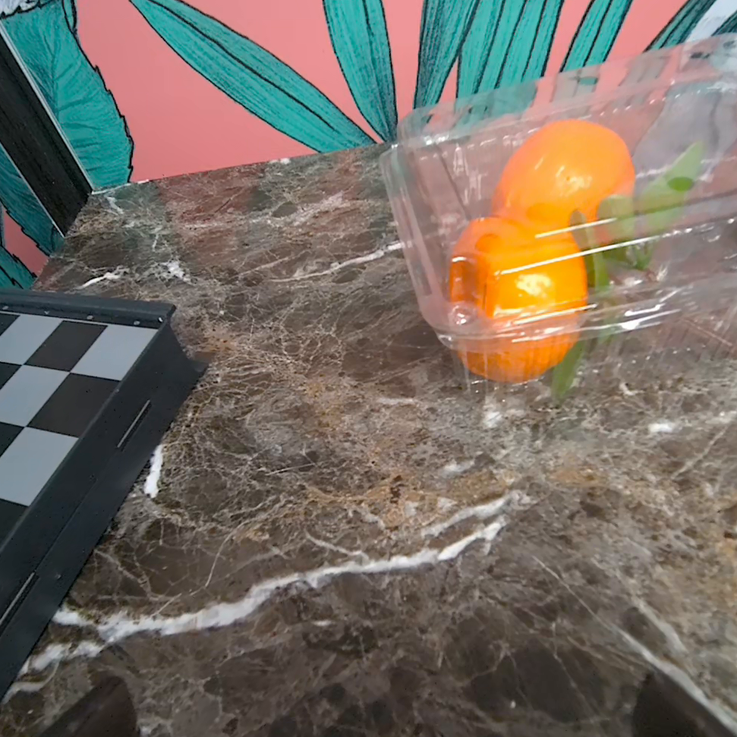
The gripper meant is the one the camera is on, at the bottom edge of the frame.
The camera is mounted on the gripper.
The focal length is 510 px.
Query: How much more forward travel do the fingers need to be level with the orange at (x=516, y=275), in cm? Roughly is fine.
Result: 11 cm.
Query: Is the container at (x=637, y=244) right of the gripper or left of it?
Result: Right.
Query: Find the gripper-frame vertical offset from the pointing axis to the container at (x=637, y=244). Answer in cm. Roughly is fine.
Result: Up by 6 cm.
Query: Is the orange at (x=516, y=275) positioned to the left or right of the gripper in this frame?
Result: Right.
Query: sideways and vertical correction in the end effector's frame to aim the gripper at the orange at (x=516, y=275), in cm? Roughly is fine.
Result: Right by 5 cm, up by 5 cm.
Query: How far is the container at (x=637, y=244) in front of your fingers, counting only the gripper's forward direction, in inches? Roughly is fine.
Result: 5 in.
